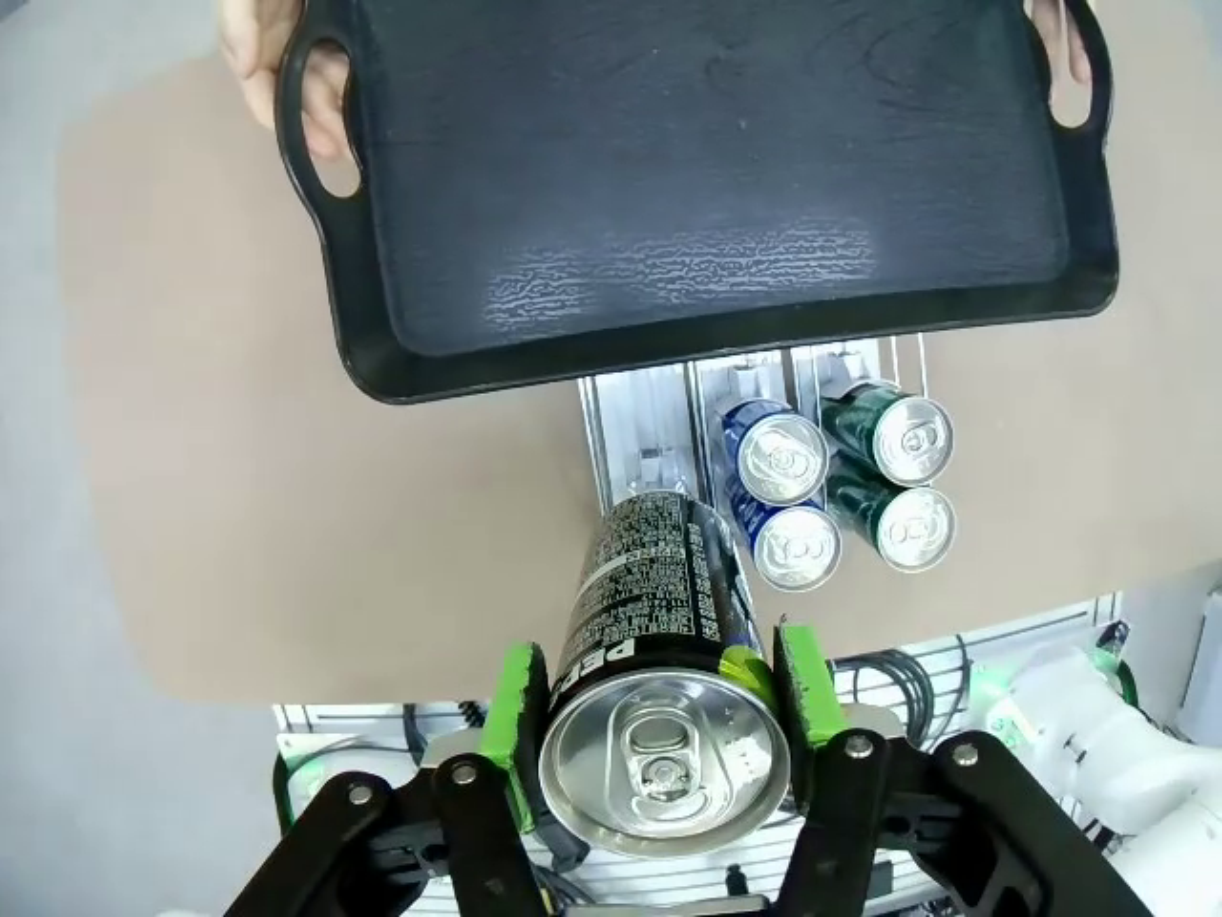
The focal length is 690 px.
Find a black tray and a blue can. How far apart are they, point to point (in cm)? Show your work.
Black tray: pixel (608, 182), depth ≈ 30.4 cm
Blue can: pixel (795, 543), depth ≈ 38.0 cm
Difference across the image ≈ 20.5 cm
Depth difference = 38.0 − 30.4 = 7.6 cm
Distance = √(difference across the image² + depth difference²) = √(20.5² + 7.6²) = 21.9 cm
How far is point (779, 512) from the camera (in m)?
0.378
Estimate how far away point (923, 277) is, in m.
0.307
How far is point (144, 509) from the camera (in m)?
0.536
